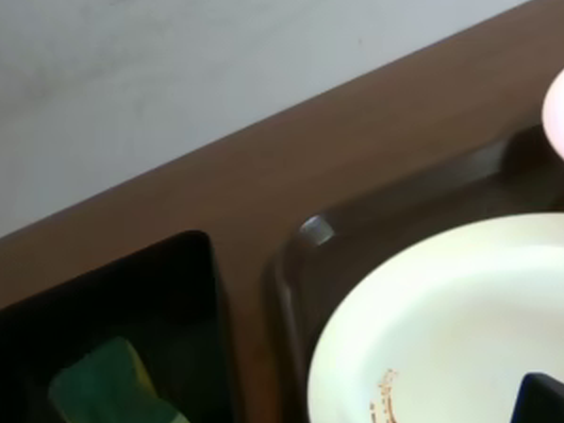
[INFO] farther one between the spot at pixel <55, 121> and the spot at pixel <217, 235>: The spot at pixel <55, 121>
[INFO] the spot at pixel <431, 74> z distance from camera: 22.4 inches
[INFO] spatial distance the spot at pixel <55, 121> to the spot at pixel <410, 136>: 13.4 inches
